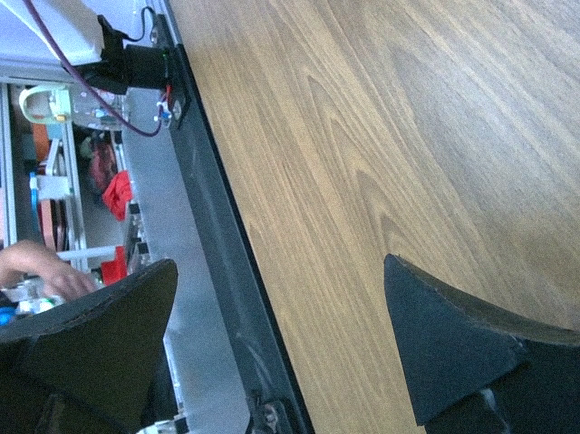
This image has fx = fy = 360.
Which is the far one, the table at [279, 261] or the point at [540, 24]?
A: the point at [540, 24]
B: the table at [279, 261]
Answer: B
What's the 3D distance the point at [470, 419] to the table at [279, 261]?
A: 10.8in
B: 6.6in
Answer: A
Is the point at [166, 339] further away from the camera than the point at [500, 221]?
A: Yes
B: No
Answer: A
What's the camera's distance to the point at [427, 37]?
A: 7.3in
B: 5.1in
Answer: A
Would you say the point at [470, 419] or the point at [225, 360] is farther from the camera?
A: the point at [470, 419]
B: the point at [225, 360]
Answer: B
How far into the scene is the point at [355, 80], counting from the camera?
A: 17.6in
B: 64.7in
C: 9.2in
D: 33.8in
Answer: C
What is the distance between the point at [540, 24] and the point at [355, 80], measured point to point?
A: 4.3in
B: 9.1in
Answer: A
